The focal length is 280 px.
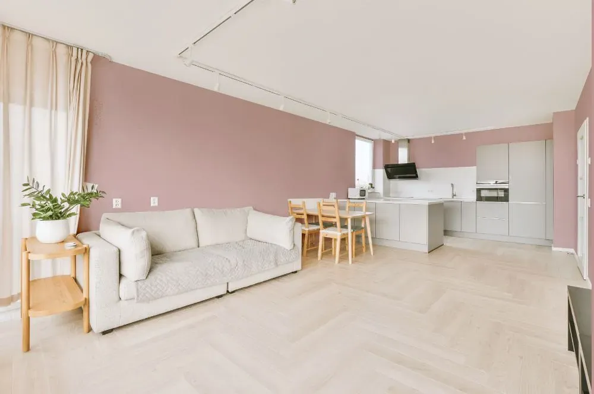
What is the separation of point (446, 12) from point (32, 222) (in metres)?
3.88

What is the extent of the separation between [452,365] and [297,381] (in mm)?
956

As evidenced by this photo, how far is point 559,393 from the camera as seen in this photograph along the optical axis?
4.87 ft

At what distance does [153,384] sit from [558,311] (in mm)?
3195

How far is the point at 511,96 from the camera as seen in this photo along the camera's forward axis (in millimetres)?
4023

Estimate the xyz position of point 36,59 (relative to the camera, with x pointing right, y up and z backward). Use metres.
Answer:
(-2.33, 1.23, -2.53)

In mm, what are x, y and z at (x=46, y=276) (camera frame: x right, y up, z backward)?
(-2303, -729, -2607)

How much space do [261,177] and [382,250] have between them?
7.85ft

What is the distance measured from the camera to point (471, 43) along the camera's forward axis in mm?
2605

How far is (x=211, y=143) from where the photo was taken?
3.81 meters

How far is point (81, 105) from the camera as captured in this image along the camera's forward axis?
2.71 m

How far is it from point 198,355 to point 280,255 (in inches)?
62.4

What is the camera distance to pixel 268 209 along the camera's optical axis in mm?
4566

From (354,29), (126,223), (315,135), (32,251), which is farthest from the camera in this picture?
(315,135)

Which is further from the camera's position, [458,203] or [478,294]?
[458,203]

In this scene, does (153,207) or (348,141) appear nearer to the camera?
(153,207)

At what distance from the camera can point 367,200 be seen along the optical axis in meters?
5.37

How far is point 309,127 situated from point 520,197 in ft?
14.6

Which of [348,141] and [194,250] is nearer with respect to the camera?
[194,250]

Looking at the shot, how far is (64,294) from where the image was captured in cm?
220

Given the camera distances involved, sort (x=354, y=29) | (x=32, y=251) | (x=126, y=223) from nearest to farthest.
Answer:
(x=32, y=251) → (x=354, y=29) → (x=126, y=223)

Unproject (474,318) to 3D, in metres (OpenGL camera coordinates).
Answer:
(1.48, -1.01, -2.36)

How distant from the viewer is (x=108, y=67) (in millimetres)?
2947
